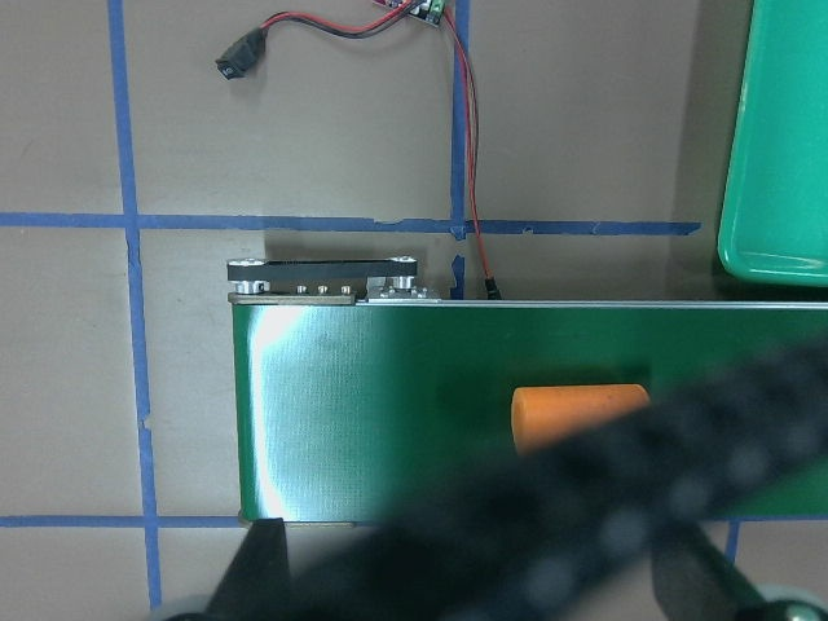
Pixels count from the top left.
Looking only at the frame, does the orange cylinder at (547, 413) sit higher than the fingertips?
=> yes
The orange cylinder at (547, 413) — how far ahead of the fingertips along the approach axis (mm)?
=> 214
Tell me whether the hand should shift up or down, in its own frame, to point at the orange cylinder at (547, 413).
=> down
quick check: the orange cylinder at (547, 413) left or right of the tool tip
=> right
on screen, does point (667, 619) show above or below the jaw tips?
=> below
